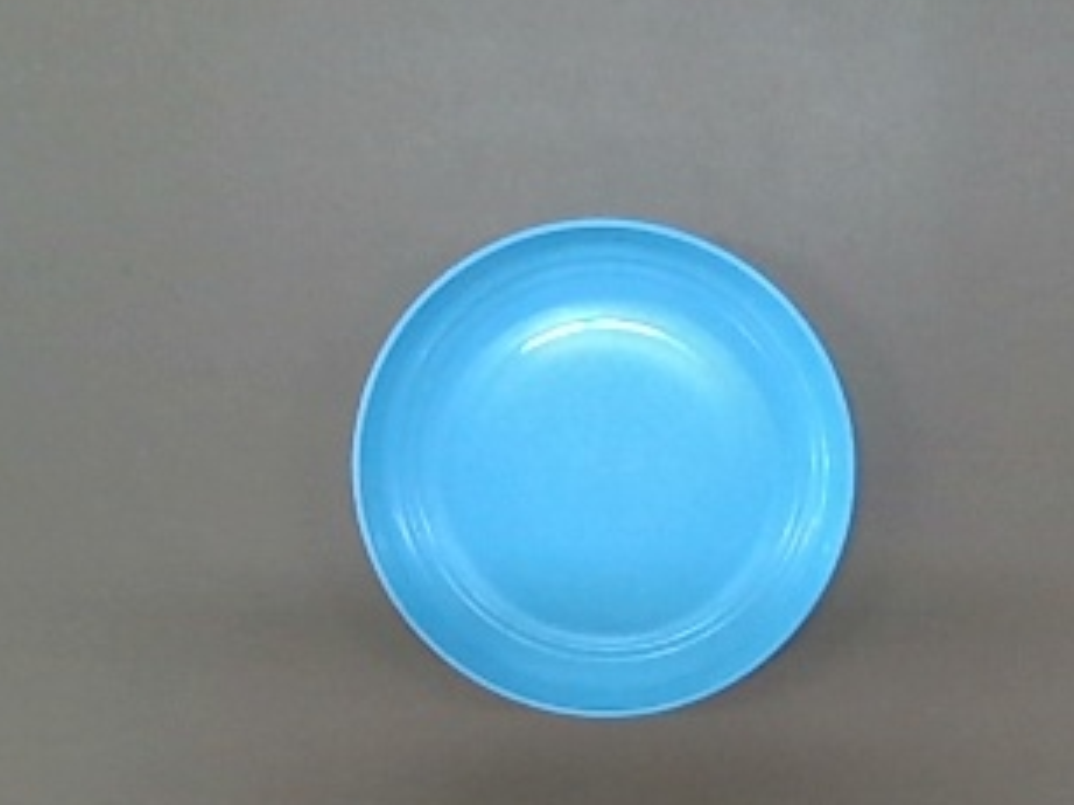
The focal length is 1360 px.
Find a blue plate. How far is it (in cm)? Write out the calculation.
Position in the image: (606, 453)
Edge pixels: (355, 469), (851, 469)
Size in pixels = 851 - 355 = 496 px
Real size ≈ 19.5 cm
Distance from the camera = focal length × real size / size in pixels = 1360 × 19.5 / 496 = 53.5 cm
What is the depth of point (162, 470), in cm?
55.9
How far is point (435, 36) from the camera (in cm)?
53.0
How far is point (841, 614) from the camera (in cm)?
56.3
